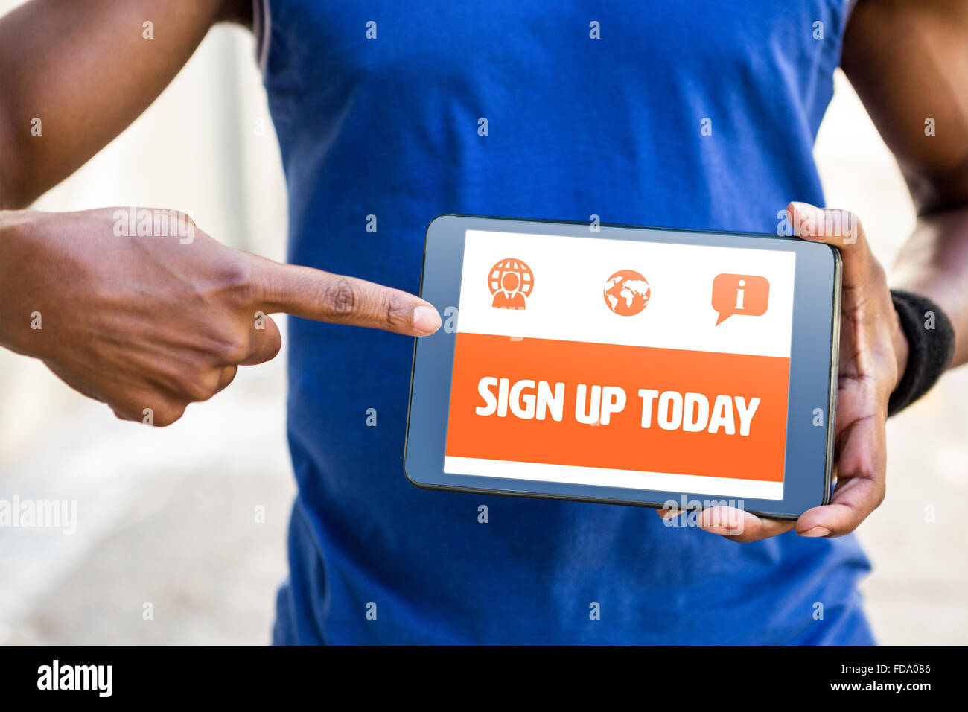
Guess the length of the black tablet bezel. In cm, please.
About 19.6 centimetres.
Range to the black wristband (cm)?
About 58.1 centimetres.
